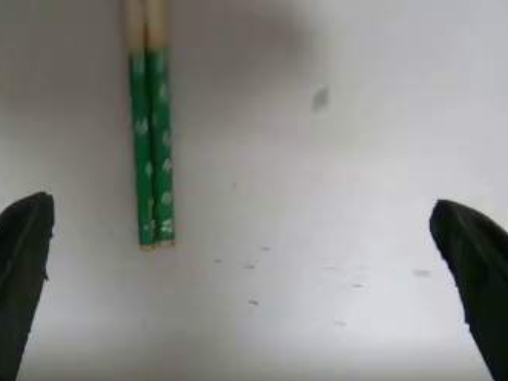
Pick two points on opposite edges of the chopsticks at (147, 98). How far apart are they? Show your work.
Physical size ≈ 1.5 cm
Edge pixels: (131, 99), (170, 98)
Size in the image = √((170 − 131)² + (99 − 98)²) = 39 px
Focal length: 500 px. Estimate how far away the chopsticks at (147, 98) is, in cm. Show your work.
Distance from the camera = focal length × physical size / size in the image = 500 × 1.5 / 39 = 19.2 cm
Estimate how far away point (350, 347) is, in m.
0.25
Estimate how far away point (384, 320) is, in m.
0.25
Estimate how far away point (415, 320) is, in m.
0.25
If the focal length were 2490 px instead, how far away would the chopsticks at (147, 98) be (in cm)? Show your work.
Distance from the camera = focal length × physical size / size in the image = 2490 × 1.5 / 39 = 95.8 cm
